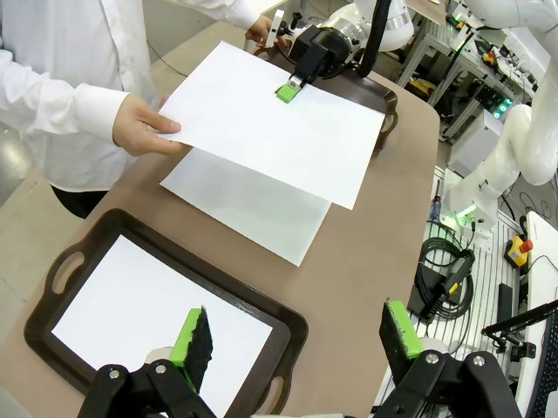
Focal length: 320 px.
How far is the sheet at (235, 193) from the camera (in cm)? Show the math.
True size ≈ 29.5 cm
Opposite edges: (178, 164), (315, 235)
Size in pixels = √((315 - 178)² + (235 - 164)²) = 154 px
Distance = focal length × true size / size in pixels = 320 × 29.5 / 154 = 61.3 cm
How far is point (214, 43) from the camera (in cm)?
228.5
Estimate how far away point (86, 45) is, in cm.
40.5
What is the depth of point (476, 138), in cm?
181.1
